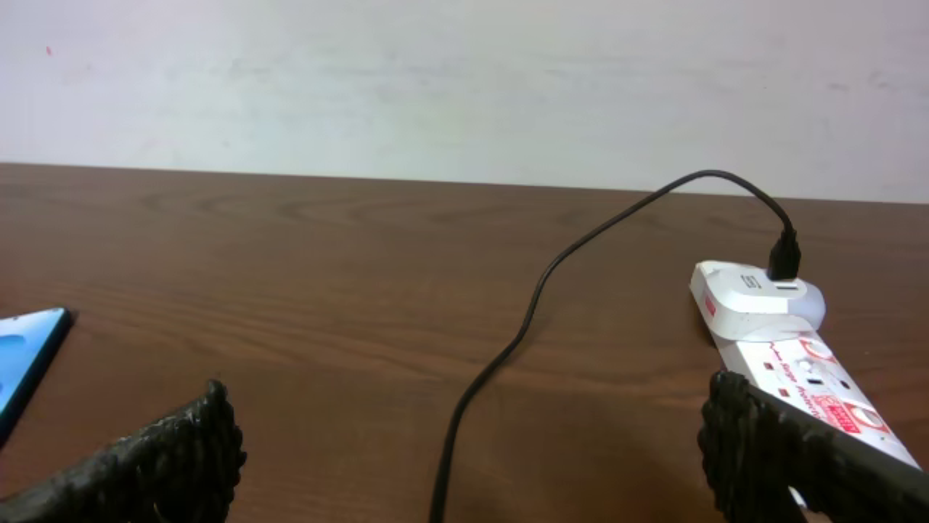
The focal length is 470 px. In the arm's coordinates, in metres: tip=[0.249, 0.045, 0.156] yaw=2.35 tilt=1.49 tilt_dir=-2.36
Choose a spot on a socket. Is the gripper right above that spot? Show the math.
Socket: at (806, 379)
Going straight down, the gripper lands: below the picture
Gap right in the picture ≈ 0.204 m
Gap up in the picture ≈ 0.147 m
Picture right, in the arm's axes = (cos(yaw), sin(yaw)) = (cos(2.35), sin(2.35)) = (-0.703, 0.711)
Picture up, in the arm's axes = (-sin(yaw), cos(yaw)) = (-0.711, -0.703)
Move = gap right × picture right + gap up × picture up = 0.204 × (-0.703, 0.711) + 0.147 × (-0.711, -0.703) = (-0.248, 0.042) m
New position = tip + move = (0.249, 0.045) + (-0.248, 0.042) = (0.001, 0.087) m
Length of the move = √((-0.248)² + 0.042²) = 0.252 m
Lined up (within 0.02 m)? 0.252 ≥ 0.02, so no
